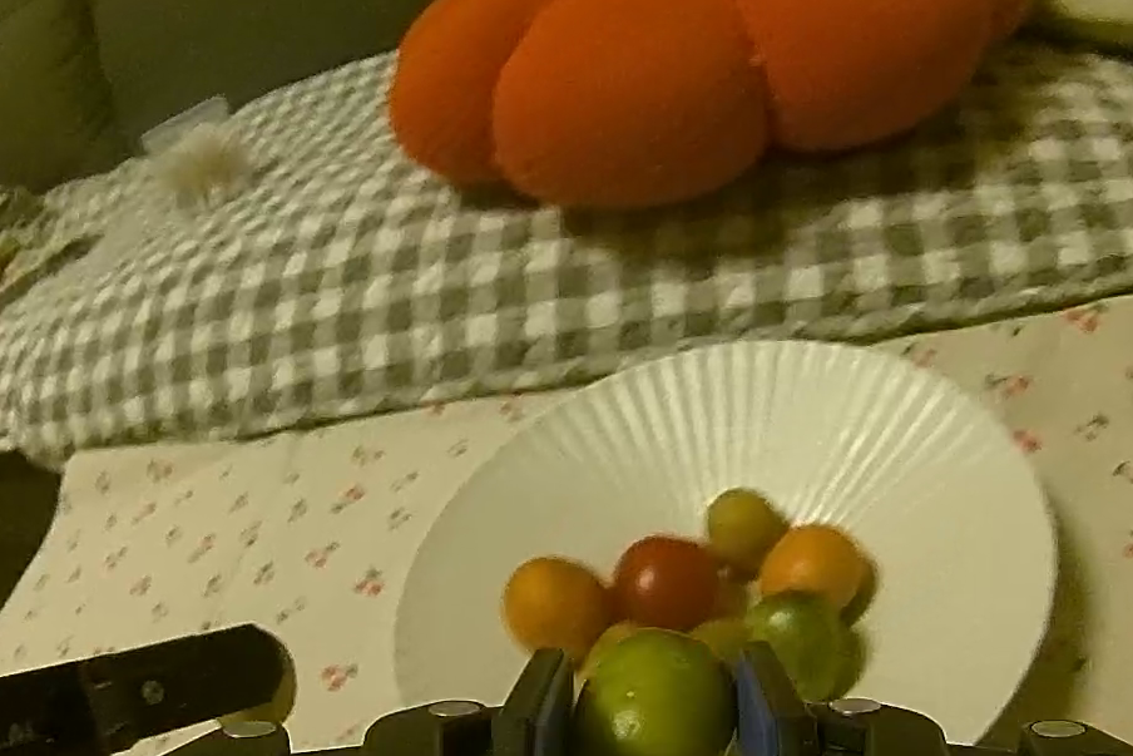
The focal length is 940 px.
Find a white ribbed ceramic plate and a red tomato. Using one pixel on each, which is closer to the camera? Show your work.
White ribbed ceramic plate: pixel (855, 439), depth ≈ 32.9 cm
Red tomato: pixel (667, 581), depth ≈ 29.5 cm
Comparison: 29.5 < 32.9
Closer: red tomato
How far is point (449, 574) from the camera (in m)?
0.32
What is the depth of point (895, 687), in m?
0.26
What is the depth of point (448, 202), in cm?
49.0
